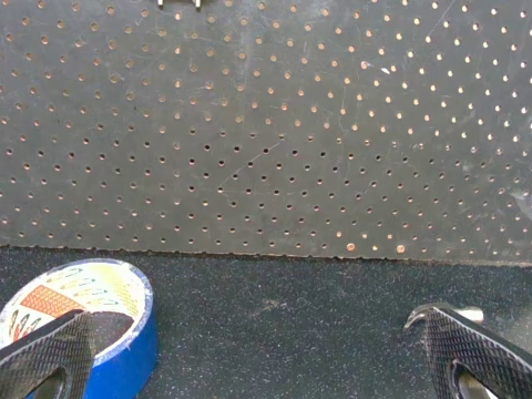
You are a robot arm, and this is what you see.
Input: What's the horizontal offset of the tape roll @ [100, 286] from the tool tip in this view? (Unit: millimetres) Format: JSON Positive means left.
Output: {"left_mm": 121}
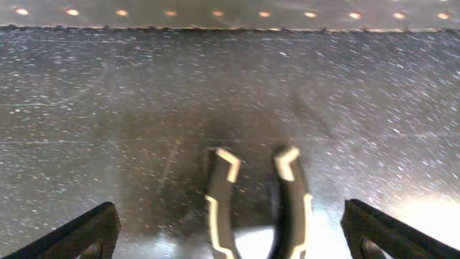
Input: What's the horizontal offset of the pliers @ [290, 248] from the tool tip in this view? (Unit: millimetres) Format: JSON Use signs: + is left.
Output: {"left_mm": -33}
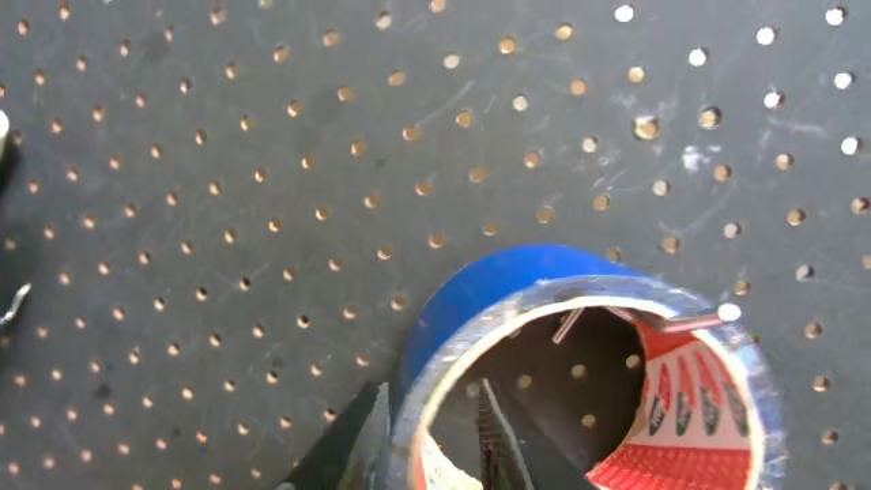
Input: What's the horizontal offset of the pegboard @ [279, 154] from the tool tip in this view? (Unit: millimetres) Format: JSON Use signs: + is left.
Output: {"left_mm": 57}
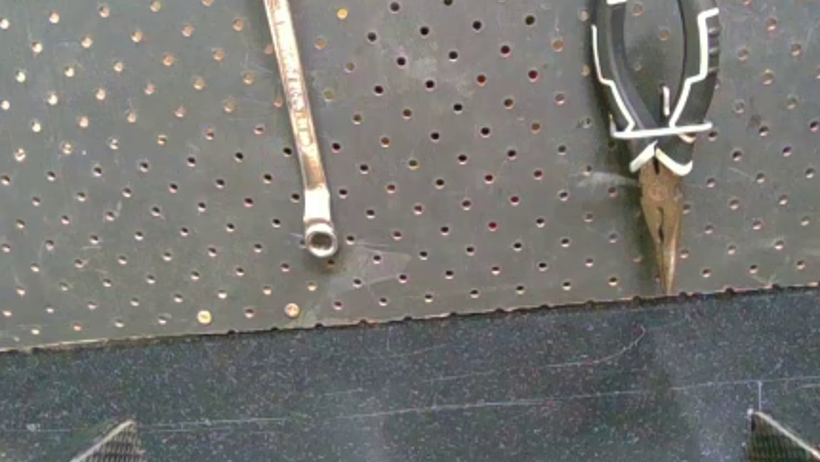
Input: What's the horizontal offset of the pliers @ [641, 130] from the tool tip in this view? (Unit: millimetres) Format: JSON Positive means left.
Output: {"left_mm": -93}
